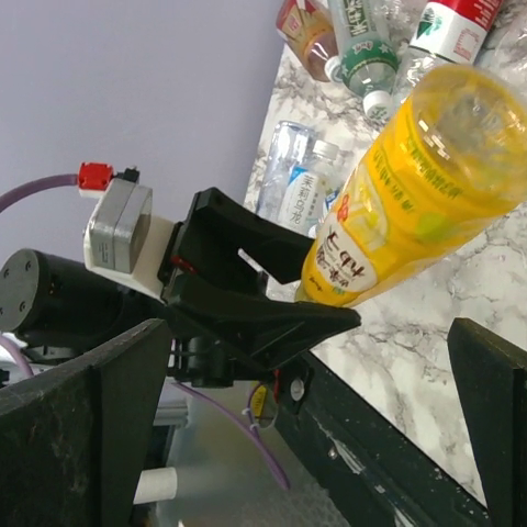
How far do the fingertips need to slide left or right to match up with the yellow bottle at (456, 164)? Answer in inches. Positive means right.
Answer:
2.3
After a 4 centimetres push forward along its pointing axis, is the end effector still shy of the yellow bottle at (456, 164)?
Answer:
yep
